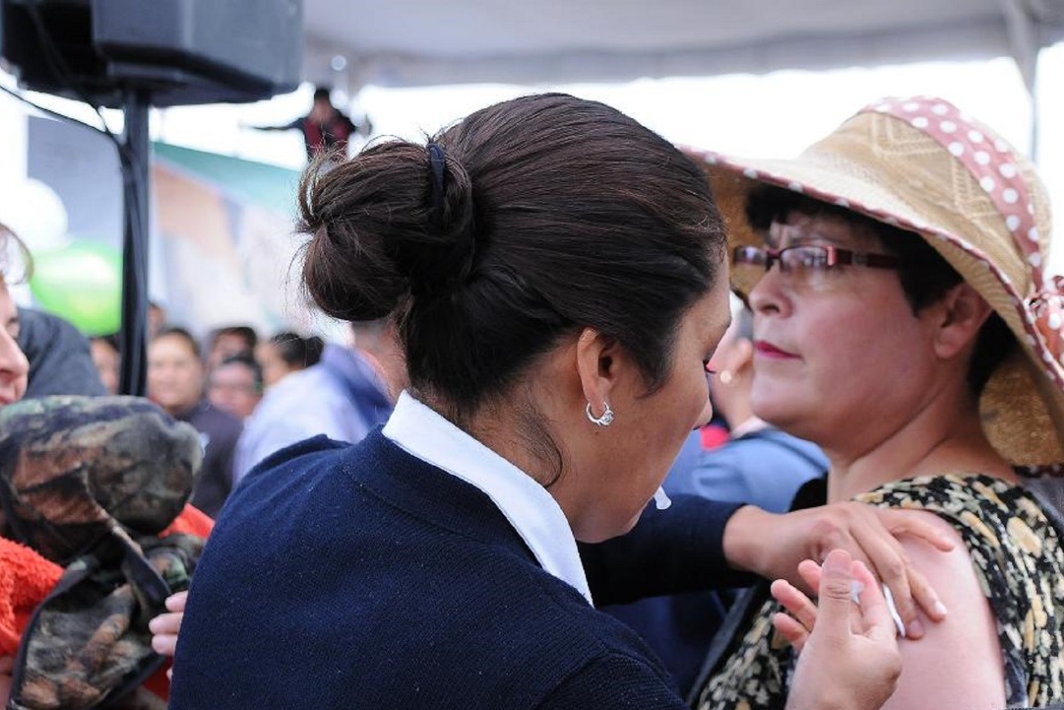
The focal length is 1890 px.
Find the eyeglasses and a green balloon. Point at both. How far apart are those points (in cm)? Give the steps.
Eyeglasses: at (800, 262), depth ≈ 134.9 cm
Green balloon: at (81, 286), depth ≈ 371.6 cm
Offset across the image ≈ 117.5 cm
Depth offset = 371.6 − 134.9 = 236.7 cm
Straight-line distance = √(offset across the image² + depth offset²) = √(117.5² + 236.7²) = 264.3 cm
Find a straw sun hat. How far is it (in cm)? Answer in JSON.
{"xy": [975, 241], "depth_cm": 130.1}
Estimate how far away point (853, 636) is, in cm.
109.1
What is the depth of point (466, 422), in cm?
104.3
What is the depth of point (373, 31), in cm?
472.4
